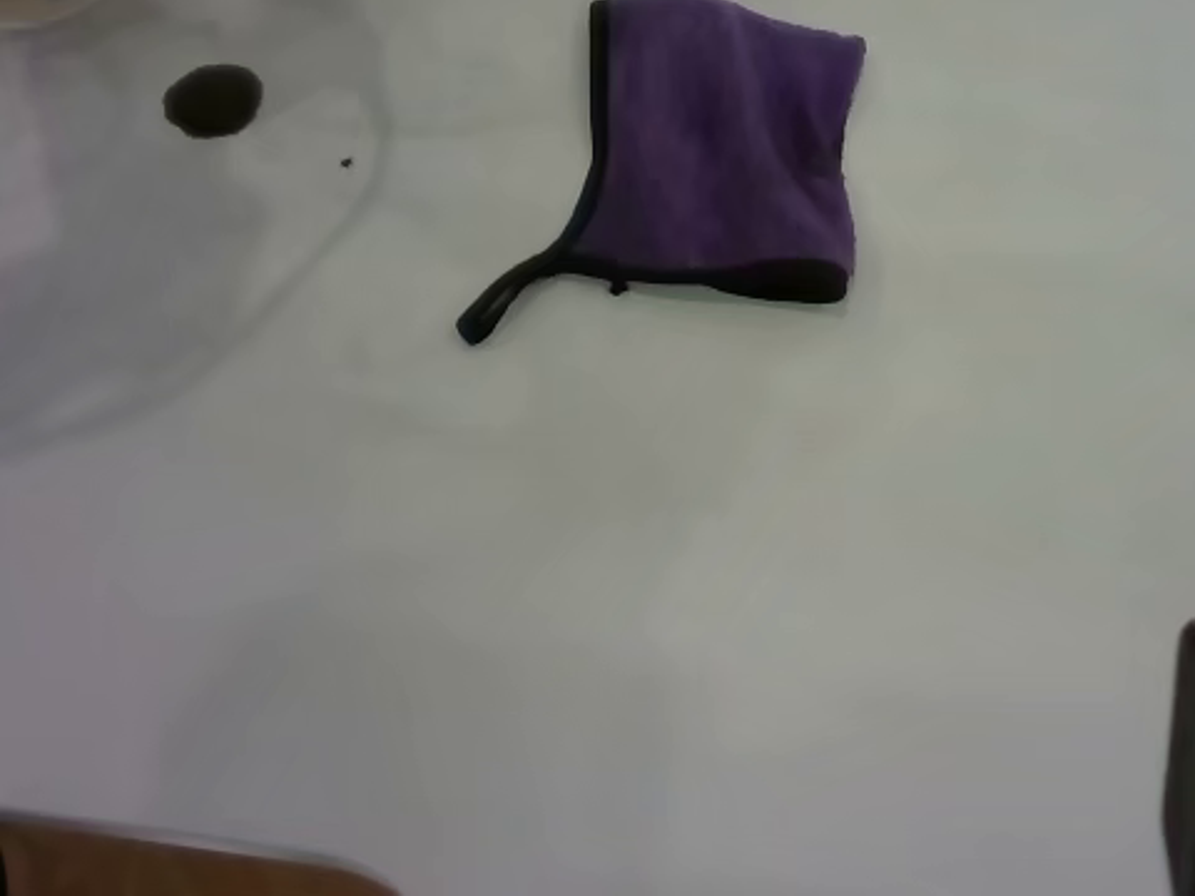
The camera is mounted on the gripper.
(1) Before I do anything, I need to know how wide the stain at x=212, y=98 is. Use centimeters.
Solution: 3.6 centimeters
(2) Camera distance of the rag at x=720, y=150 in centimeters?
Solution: 56.9 centimeters
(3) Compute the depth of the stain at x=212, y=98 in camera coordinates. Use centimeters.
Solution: 58.7 centimeters
